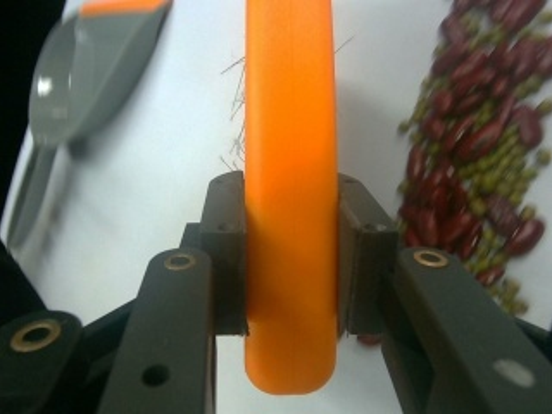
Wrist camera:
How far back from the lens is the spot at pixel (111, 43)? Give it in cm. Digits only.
33.5
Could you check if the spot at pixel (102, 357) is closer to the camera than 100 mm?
yes
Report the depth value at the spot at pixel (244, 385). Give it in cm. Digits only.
18.9
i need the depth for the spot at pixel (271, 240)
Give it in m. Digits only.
0.085
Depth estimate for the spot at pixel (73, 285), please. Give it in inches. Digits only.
12.6
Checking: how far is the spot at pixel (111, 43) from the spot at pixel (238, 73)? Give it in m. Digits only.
0.181
